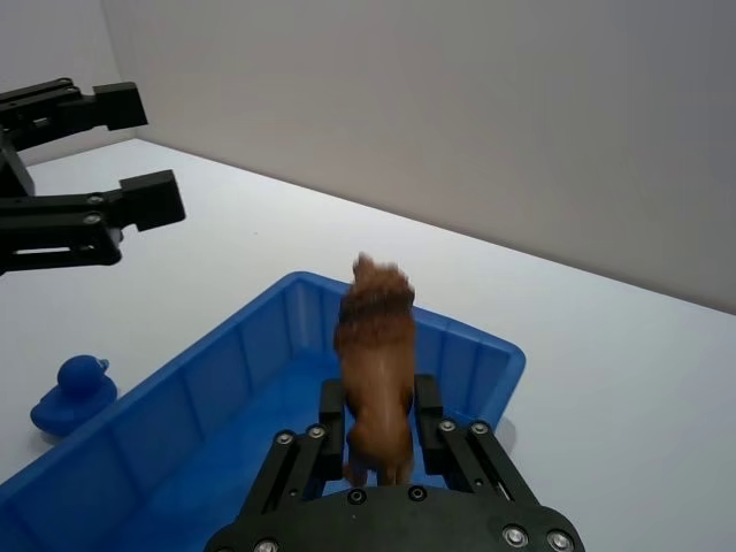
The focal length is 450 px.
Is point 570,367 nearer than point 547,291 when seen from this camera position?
Yes

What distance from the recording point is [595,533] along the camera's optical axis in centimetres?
25.6

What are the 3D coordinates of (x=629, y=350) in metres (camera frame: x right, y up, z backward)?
(0.218, -0.061, -0.371)

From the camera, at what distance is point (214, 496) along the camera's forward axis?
0.874 feet

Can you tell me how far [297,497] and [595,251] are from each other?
437 mm

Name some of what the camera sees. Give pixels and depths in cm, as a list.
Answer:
- small blue toy [73, 395]: 30.0 cm
- lion [377, 367]: 16.4 cm

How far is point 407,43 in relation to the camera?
473mm

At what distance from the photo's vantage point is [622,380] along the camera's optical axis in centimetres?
34.5

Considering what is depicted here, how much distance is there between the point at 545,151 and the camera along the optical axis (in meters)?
0.446

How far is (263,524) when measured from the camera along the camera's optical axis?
104 millimetres

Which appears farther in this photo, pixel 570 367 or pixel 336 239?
pixel 336 239

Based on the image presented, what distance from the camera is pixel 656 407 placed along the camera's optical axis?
0.325m

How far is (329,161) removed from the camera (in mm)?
601

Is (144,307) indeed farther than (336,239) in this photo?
No

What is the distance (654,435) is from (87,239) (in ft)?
1.151

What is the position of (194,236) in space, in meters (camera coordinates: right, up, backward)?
(-0.200, 0.047, -0.529)

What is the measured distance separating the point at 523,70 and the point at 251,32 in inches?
13.83

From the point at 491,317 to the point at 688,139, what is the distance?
0.729ft
